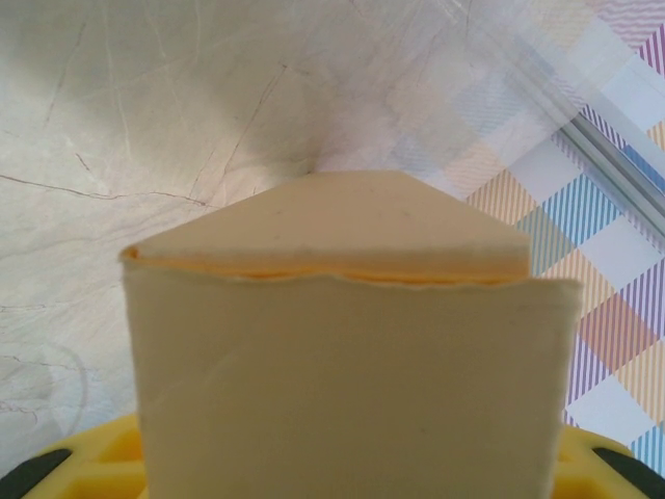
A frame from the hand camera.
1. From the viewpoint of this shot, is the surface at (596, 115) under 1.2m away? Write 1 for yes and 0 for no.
1
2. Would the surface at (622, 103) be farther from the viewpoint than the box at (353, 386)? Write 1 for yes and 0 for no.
1
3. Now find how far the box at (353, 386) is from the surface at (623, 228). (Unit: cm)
75.5cm
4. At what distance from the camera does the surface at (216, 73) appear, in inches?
3.8in
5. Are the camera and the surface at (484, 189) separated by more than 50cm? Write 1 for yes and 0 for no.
1
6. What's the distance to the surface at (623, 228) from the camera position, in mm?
638mm
